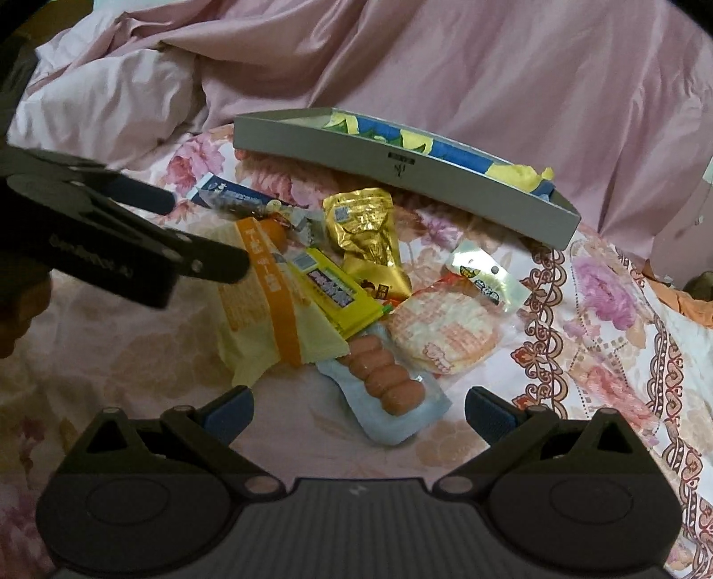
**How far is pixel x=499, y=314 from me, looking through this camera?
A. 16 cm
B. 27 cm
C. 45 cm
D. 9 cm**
B

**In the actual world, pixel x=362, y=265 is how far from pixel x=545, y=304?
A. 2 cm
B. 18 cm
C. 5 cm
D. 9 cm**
B

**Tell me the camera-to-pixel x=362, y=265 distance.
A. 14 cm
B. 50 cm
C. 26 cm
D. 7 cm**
C

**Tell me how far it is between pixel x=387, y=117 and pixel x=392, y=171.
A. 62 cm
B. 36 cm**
B

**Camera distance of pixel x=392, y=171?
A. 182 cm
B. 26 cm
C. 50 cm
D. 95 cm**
B

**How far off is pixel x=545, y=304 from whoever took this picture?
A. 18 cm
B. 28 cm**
B

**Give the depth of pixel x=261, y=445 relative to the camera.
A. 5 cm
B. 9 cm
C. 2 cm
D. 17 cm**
D

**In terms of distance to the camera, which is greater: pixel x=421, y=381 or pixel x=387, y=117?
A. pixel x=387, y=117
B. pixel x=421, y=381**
A

